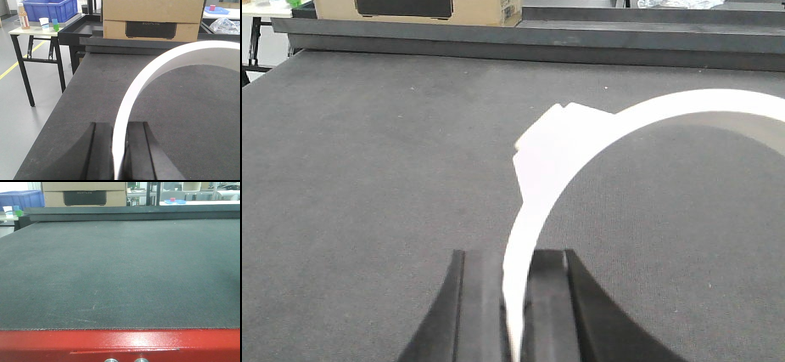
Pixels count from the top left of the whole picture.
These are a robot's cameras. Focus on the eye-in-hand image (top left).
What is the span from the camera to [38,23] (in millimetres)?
1700

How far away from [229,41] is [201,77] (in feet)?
1.810

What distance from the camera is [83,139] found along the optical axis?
0.086 meters

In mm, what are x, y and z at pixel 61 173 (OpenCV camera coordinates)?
(-19, 33, 66)

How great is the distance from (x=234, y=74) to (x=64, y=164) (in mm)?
929

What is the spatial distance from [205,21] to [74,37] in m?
1.427

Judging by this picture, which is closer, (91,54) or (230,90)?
(230,90)

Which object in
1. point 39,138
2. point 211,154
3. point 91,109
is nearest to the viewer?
point 211,154

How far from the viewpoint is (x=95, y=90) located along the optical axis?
70.0cm

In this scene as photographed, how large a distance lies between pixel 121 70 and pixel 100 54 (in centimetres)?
22.8

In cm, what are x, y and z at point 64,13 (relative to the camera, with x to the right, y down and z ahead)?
(-48.8, -64.4, 176.4)

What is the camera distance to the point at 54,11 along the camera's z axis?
168.2 cm

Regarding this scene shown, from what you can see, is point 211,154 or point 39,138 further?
point 39,138

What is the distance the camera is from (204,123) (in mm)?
550

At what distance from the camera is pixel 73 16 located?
2001mm

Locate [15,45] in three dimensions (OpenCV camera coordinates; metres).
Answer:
(-0.859, -0.307, 1.591)

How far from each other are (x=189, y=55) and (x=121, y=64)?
788mm

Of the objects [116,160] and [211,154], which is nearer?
[116,160]

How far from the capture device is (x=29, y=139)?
5.244ft

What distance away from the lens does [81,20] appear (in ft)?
6.632

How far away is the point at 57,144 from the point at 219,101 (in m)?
0.544

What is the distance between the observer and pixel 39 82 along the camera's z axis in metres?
2.416

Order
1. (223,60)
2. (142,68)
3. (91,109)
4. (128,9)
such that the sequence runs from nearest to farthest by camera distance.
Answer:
1. (223,60)
2. (91,109)
3. (142,68)
4. (128,9)
